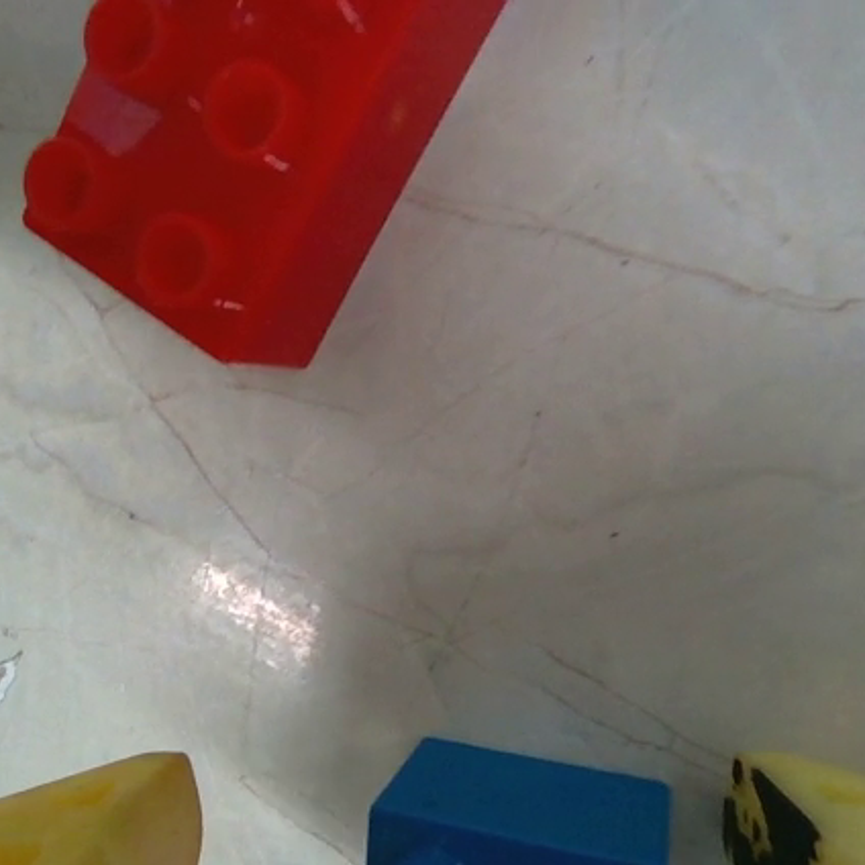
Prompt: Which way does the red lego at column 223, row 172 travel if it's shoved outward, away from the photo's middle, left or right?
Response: left

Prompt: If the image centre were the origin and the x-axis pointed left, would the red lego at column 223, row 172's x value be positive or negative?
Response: positive

